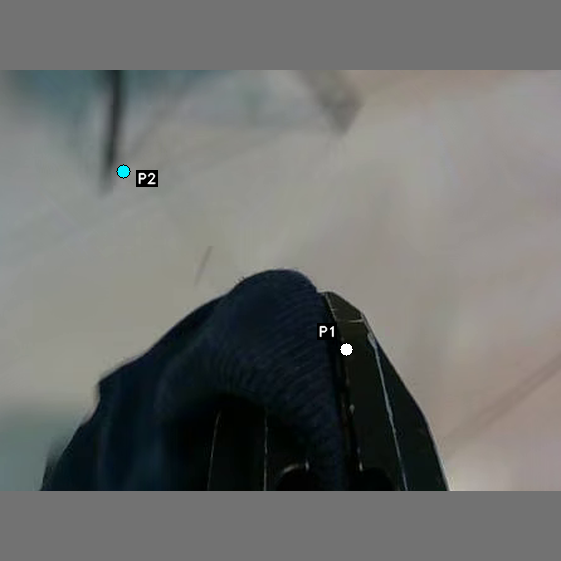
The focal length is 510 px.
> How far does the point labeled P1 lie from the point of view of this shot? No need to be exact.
Roughly 0.08 m.
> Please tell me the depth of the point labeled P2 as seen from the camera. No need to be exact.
Roughly 0.90 m.
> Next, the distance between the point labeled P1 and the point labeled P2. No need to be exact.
Roughly 0.90 m.
